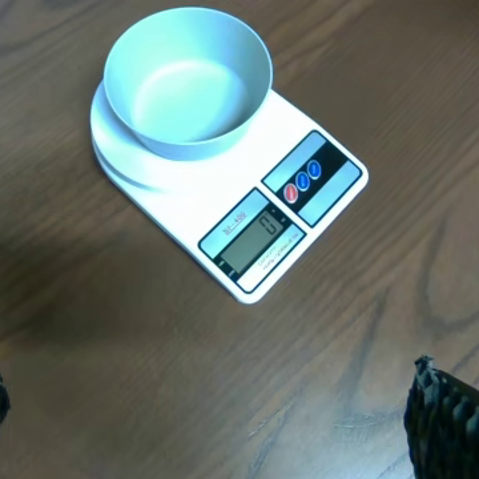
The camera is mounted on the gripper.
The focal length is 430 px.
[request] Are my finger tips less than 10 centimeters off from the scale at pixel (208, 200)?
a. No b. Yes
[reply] a
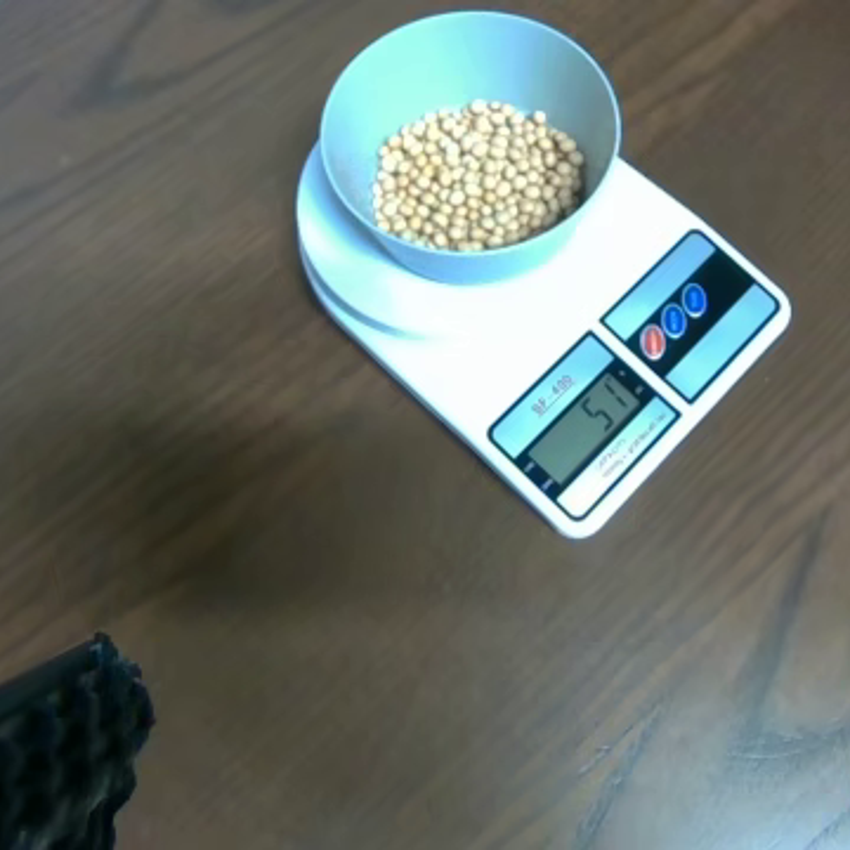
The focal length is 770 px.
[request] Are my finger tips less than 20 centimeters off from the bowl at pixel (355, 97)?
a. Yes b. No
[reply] b
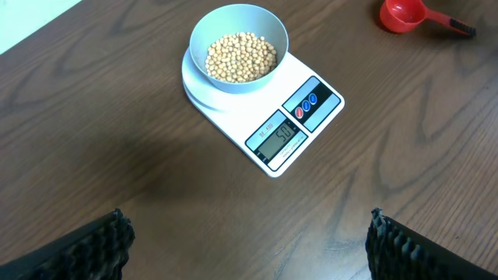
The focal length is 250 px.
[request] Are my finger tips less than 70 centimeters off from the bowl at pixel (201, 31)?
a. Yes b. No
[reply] a
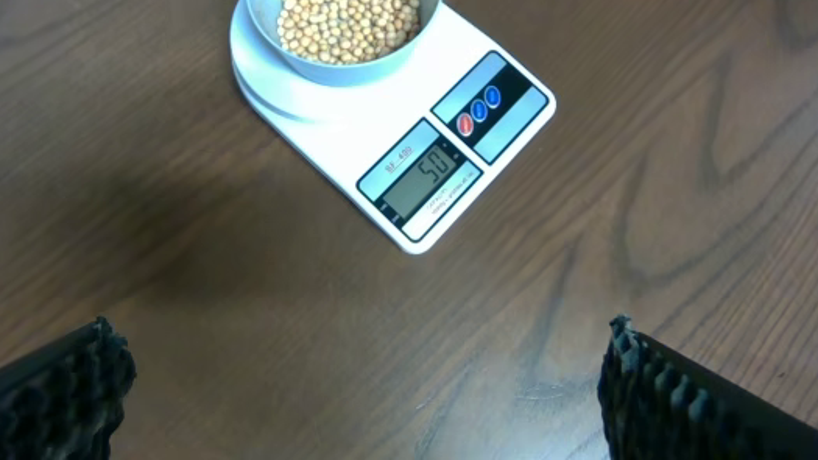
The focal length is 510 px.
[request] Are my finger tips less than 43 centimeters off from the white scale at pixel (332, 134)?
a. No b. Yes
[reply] b
